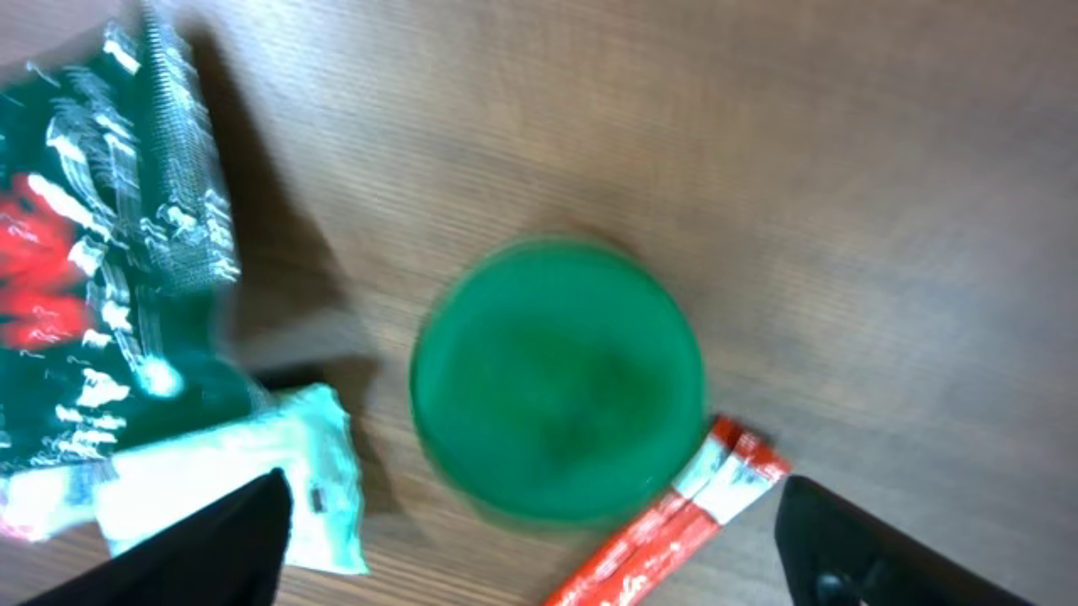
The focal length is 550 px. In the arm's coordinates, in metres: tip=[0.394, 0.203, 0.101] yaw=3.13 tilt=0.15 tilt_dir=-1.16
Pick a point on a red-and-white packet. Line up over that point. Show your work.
Red-and-white packet: at (735, 468)
Going straight down, the gripper lands at: (554, 303)
Error right in the image ≈ 0.072 m
Error up in the image ≈ -0.061 m
Image right, in the arm's axes = (cos(yaw), sin(yaw)) = (cos(3.13), sin(3.13)) = (-1.000, 0.012)
Image up, in the arm's axes = (-sin(yaw), cos(yaw)) = (-0.012, -1.000)
Move = error right * image right + error up * image up = 0.072 * (-1.000, 0.012) + (-0.061) * (-0.012, -1.000) = (-0.071, 0.062) m
Target = tip + move = (0.394, 0.203) + (-0.071, 0.062) = (0.323, 0.265) m
Distance to move = sqrt((-0.071)^2 + 0.062^2) = 0.094 m
Already lined up (within 0.02 m)? 0.094 >= 0.02, so no
